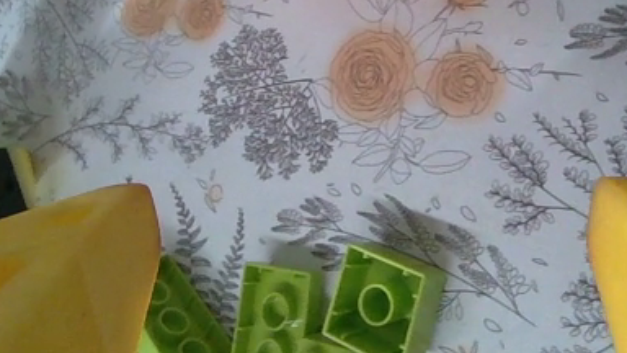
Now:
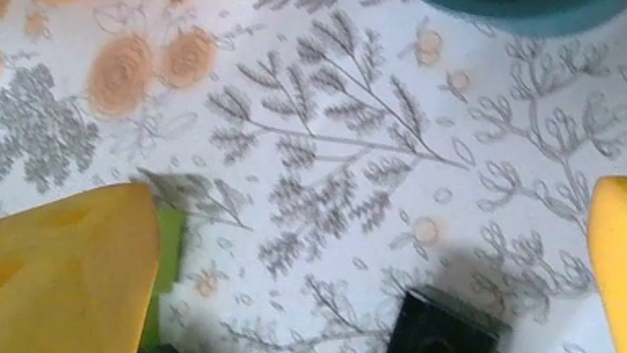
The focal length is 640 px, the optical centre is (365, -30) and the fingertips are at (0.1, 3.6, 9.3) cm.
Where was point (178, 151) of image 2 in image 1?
[442, 192]
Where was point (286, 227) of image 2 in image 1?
[581, 340]
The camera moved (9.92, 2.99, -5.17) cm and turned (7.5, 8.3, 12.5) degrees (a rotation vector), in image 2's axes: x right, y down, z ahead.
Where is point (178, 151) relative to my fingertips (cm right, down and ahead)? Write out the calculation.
Same point in image 1: (442, 192)
Lens distortion: small
With the camera's turn undone = (442, 192) rotated by (-7.5, -8.3, -12.5) degrees = (409, 274)
Disparity in x = 409 − 178 = 231 px
Pixels from centre = 409 − 365 = 44 px
Depth = (focal length × move right − pixels from centre × move ahead) / disparity = (640 × 9.92 − 44 × (-5.17)) / 231 = (6348.8 − (-227.48)) / 231 = 6576.28 / 231 = 28.5 cm
Right of the camera = (x − centre x) × depth / focal length = (178 − 365) × 28.5 / 640 = -8.3 cm
Down from the camera = (y − centre y) × depth / focal length = (151 − (-30)) × 28.5 / 640 = 8.1 cm
Offset = (right, down, depth) − fingertips = (-8.3, 8.1, 28.5) − (0.1, 3.6, 9.3) = (-8.4, 4.5, 19.2) cm
Between the fingers? no
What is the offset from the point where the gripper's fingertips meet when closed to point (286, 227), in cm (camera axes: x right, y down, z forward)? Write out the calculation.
Same point in image 1: (581, 340)
Lens distortion: small
With the camera's turn undone = (581, 340) rotated by (-7.5, -8.3, -12.5) degrees = (581, 390)
Disparity in x = 581 − 286 = 295 px
Pixels from centre = 581 − 365 = 216 px
Depth = (focal length × move right − pixels from centre × move ahead) / disparity = (640 × 9.92 − 216 × (-5.17)) / 295 = (6348.8 − (-1116.72)) / 295 = 7465.52 / 295 = 25.3 cm
Right of the camera = (x − centre x) × depth / focal length = (286 − 365) × 25.3 / 640 = -3.1 cm
Down from the camera = (y − centre y) × depth / focal length = (227 − (-30)) × 25.3 / 640 = 10.2 cm
Offset = (right, down, depth) − fingertips = (-3.1, 10.2, 25.3) − (0.1, 3.6, 9.3) = (-3.2, 6.6, 16.0) cm
Between the fingers? no
